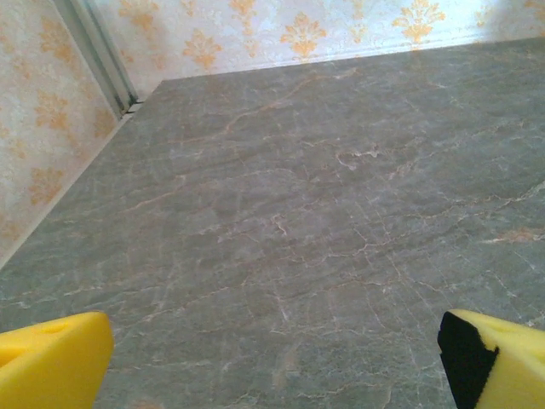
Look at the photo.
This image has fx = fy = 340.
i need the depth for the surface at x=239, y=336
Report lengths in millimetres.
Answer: Approx. 192 mm
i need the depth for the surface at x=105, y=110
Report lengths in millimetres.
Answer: Approx. 507 mm
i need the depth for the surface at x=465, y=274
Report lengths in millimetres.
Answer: Approx. 194 mm
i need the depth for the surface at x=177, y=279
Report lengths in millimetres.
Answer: Approx. 230 mm
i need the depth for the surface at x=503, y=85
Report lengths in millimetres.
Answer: Approx. 332 mm
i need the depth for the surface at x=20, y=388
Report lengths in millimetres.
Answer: Approx. 64 mm
